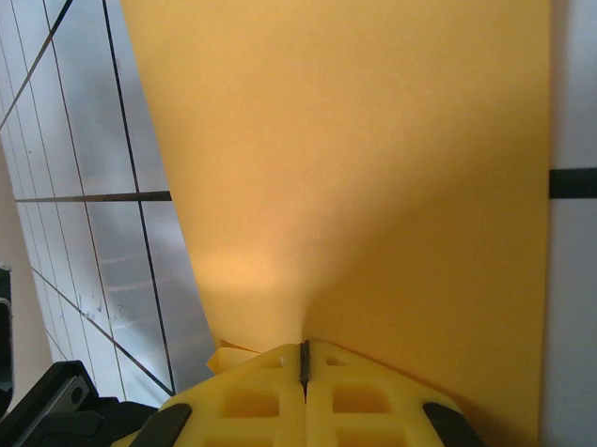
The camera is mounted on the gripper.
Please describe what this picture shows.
The picture shows a large, flat, yellow-orange sheet resembling paper on a pale surface marked with dark lines, with the ribbed fingers of a gripper at the bottom edge.
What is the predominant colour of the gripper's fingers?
Yellow
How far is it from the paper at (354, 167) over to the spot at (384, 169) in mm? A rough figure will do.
7 mm
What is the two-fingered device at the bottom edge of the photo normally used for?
Grasping and holding objects
